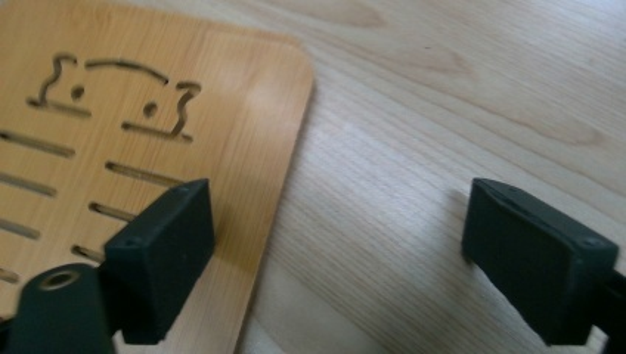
<question>How much distance lies between the central mat at (146, 133) and pixel (504, 280), point to point?
A) 117 millimetres
B) 56 millimetres</question>
<answer>A) 117 millimetres</answer>
<question>From this vantage point, how far off is the central mat at (146, 133)?
A) 73 millimetres
B) 47 millimetres
C) 113 millimetres
D) 31 millimetres</question>
<answer>C) 113 millimetres</answer>
<question>From the camera, how far is pixel (263, 99)?
A) 111 millimetres
B) 49 millimetres
C) 74 millimetres</question>
<answer>A) 111 millimetres</answer>
<question>210 millimetres — is pixel (56, 192) closer than that to the camera?
A) Yes
B) No</question>
<answer>A) Yes</answer>
<question>Pixel (30, 195) and pixel (504, 280): which of them is farther from the lens?
A) pixel (30, 195)
B) pixel (504, 280)</question>
<answer>A) pixel (30, 195)</answer>
<question>depth of pixel (496, 103)
A) 25 millimetres
B) 67 millimetres
C) 110 millimetres
D) 40 millimetres</question>
<answer>C) 110 millimetres</answer>
<question>Straight-line distance, pixel (56, 192) to pixel (263, 99)?
A) 139 millimetres
B) 80 millimetres</question>
<answer>B) 80 millimetres</answer>
<question>What's the distance from my viewpoint to pixel (368, 134)?
A) 55 millimetres
B) 112 millimetres</question>
<answer>B) 112 millimetres</answer>
